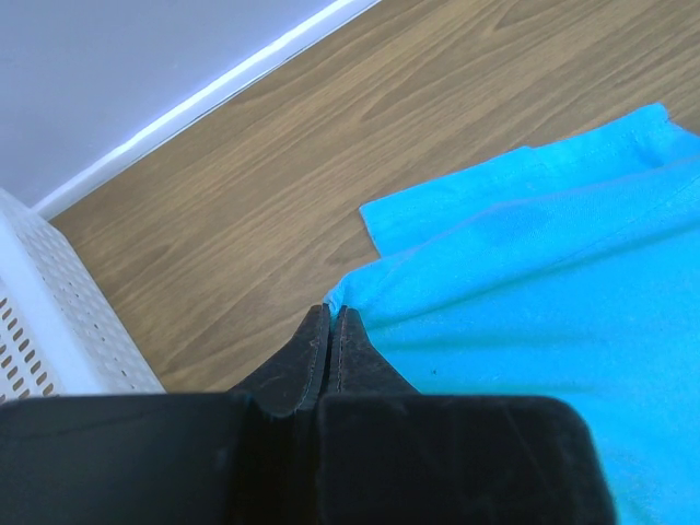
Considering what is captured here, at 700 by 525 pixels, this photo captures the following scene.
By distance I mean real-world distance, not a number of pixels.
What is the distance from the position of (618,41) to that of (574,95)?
4.1 centimetres

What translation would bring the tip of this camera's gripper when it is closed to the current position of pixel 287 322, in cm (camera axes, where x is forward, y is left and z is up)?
(9.9, 3.2, -1.5)

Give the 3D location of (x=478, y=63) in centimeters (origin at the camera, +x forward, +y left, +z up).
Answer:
(25.7, -7.6, 12.4)

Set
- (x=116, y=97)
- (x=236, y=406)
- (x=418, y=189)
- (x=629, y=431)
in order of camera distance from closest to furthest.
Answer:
1. (x=236, y=406)
2. (x=629, y=431)
3. (x=418, y=189)
4. (x=116, y=97)

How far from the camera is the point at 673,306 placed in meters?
0.199

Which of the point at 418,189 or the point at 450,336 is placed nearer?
the point at 450,336

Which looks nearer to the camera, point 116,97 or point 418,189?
point 418,189

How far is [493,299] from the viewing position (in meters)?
0.206

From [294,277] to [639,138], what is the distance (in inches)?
7.95

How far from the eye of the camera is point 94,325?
21.7cm

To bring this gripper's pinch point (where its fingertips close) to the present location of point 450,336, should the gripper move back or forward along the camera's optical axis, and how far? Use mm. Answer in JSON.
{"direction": "forward", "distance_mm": 55}

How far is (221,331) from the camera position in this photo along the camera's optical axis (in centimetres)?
25.6

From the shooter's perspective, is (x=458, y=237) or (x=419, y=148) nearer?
(x=458, y=237)

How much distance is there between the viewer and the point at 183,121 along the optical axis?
11.79 inches

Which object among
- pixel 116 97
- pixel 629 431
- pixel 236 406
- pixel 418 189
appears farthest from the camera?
pixel 116 97

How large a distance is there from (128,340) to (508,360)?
21.2 cm

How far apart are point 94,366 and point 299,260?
0.126m

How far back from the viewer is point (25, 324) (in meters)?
0.160

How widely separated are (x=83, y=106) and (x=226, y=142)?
0.092 metres

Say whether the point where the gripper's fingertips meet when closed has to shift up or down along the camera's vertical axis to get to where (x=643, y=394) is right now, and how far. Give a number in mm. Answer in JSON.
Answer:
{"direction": "down", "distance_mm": 41}

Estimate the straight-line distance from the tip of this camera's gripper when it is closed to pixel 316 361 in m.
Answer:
0.056

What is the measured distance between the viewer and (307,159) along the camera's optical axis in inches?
10.58

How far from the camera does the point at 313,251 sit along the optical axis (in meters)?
0.254

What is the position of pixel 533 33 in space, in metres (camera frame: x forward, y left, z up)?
(0.253, -0.108, 0.141)

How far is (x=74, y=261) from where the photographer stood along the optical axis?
26.7cm

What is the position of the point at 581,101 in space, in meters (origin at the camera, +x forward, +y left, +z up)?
(0.237, -0.128, 0.094)

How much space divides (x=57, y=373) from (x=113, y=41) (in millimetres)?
198
